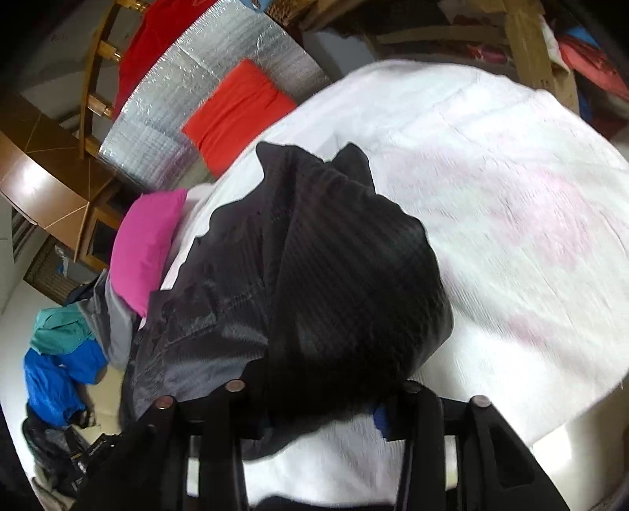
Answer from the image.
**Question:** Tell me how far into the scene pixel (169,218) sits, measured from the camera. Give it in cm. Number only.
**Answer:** 57.2

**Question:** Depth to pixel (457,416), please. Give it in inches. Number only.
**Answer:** 2.6

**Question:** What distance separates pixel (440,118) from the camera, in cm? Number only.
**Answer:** 18.9

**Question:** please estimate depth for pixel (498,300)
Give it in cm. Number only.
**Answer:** 10.0

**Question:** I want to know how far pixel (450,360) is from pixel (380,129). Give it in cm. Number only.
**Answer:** 26.4

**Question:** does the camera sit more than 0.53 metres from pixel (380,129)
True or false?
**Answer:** false

